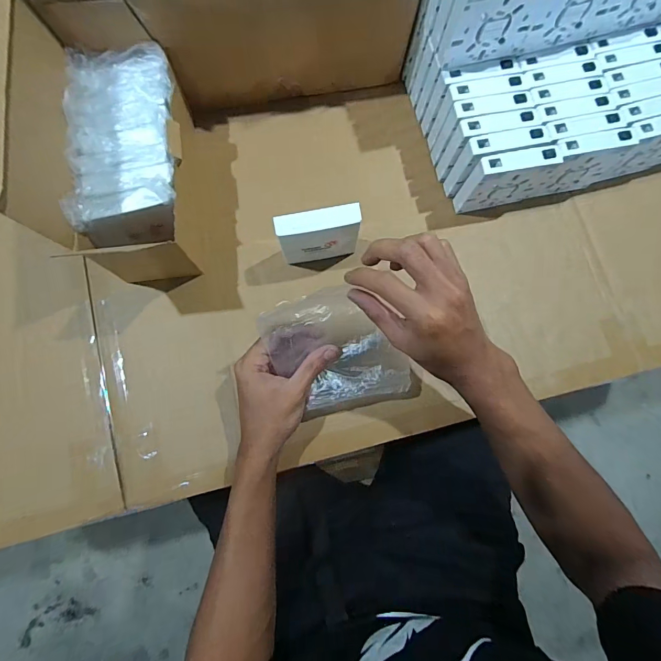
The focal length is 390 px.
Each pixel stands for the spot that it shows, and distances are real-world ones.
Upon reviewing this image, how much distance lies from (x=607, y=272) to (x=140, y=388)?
1.866 feet

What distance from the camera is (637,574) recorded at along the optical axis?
320 mm

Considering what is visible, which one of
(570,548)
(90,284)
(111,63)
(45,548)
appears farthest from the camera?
(45,548)

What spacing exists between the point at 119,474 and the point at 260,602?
194mm

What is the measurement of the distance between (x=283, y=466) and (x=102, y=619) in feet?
3.396

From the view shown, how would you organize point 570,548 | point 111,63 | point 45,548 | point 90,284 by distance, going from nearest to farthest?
point 570,548, point 111,63, point 90,284, point 45,548

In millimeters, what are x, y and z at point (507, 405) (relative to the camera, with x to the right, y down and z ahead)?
(152, 64, 334)

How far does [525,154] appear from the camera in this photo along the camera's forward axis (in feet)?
1.316

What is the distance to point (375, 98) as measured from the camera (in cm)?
50.9

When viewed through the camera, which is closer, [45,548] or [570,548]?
[570,548]

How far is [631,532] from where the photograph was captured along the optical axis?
0.340m

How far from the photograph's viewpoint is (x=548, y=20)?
389 millimetres

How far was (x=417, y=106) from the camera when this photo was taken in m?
0.488

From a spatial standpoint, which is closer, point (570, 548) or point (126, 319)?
point (570, 548)

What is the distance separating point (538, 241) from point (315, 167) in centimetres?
29.3

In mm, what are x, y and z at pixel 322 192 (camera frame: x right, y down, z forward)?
(-10, -172, 487)

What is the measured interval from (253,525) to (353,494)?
0.664 feet

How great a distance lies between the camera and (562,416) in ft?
3.810

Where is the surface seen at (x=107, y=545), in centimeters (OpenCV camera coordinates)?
(-59.3, 57.1, 103.6)

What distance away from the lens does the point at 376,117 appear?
1.633 feet

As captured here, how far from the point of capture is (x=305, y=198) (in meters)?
0.485

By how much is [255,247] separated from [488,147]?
274 millimetres

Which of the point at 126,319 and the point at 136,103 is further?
the point at 126,319
